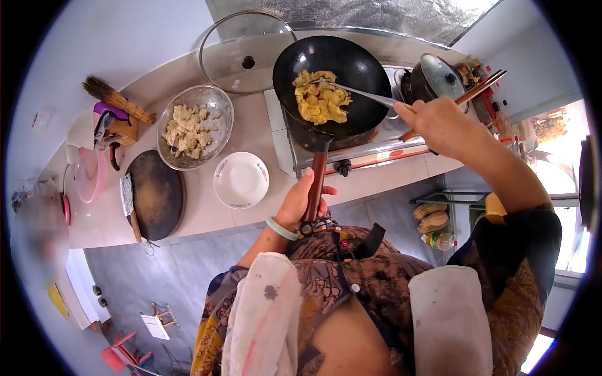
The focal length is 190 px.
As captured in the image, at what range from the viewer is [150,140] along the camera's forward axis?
592 mm

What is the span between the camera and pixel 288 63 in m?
0.438

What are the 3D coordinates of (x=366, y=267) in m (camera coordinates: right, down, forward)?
(0.087, 0.110, 0.224)

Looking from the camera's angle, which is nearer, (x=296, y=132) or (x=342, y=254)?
(x=342, y=254)

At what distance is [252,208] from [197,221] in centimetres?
22.3

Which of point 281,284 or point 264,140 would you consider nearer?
point 281,284

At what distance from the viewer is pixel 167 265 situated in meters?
1.125

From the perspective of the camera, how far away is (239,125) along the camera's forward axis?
0.706 metres

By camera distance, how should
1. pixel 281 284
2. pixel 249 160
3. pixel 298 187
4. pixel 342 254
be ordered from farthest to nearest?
pixel 249 160 > pixel 298 187 > pixel 342 254 > pixel 281 284

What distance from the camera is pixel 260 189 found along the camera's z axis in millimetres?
604

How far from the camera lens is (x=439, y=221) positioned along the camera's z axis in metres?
1.160

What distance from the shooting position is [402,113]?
0.270 metres

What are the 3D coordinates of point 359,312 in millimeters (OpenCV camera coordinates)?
(69, 148, 177)

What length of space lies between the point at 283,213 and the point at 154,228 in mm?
531

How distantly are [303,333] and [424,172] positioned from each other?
2.480 feet

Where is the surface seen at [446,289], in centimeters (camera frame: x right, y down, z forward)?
(13.2, 9.5, 11.4)

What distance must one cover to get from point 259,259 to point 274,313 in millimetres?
81

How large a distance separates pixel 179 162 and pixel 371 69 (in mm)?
681

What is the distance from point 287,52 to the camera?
1.383ft

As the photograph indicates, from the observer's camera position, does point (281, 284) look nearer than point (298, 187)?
Yes

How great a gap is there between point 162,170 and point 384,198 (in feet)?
4.387

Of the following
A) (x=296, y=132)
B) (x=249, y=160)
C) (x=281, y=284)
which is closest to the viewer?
(x=281, y=284)

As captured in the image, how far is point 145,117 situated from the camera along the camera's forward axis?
0.543 metres
